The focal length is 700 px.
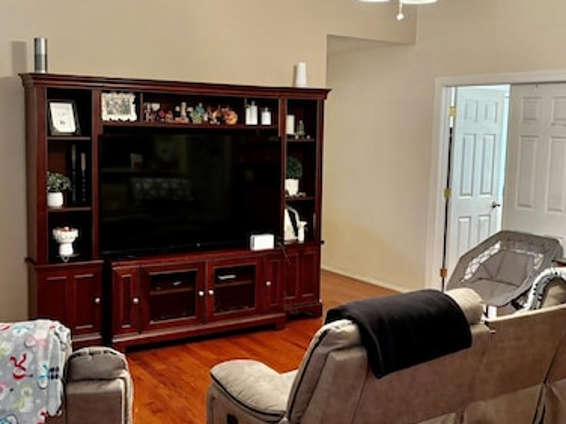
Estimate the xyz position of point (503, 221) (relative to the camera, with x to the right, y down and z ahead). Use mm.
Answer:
(1900, 84, 5940)

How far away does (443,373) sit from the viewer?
105 inches

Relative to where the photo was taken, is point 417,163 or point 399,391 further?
point 417,163

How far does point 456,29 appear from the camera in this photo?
6.12 meters

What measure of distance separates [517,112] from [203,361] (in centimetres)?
324

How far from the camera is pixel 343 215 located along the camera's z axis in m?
7.57

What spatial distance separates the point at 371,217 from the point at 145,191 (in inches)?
114

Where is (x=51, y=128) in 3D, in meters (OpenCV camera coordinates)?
(-1.54, -0.56, 4.70)

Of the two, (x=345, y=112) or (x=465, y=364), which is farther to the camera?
(x=345, y=112)

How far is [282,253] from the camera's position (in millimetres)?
5535

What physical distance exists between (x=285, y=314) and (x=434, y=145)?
2134 millimetres

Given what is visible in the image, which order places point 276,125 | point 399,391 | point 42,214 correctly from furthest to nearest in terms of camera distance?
point 276,125, point 42,214, point 399,391

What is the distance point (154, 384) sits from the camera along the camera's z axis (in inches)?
170

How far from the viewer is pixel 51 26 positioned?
16.0ft

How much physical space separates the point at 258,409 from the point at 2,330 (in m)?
1.01

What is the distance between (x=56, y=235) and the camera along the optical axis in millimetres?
4763

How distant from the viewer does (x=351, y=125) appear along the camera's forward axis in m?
7.33

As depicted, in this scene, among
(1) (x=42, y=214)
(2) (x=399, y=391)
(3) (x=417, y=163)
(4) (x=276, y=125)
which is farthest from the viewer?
(3) (x=417, y=163)

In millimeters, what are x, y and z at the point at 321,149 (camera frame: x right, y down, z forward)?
(321, -518, 5774)

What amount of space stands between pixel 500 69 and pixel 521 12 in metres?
0.48

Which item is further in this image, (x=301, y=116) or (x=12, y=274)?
(x=301, y=116)

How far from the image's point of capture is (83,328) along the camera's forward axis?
481 cm

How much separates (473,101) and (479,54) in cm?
52
